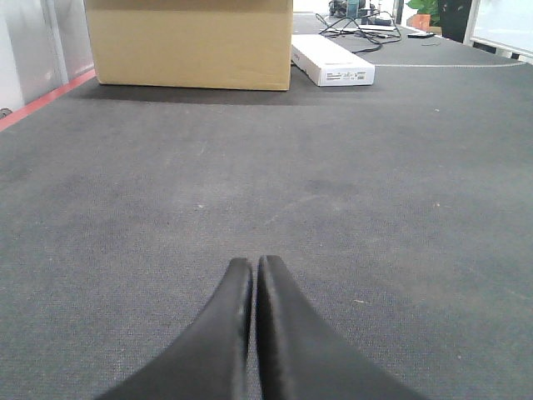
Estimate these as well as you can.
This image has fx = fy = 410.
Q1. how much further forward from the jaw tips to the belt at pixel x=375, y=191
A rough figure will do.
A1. It's 38 cm.

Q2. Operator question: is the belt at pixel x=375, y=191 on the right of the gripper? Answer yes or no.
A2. Yes.

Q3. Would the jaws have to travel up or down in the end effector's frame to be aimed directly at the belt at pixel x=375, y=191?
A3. You'd move down.

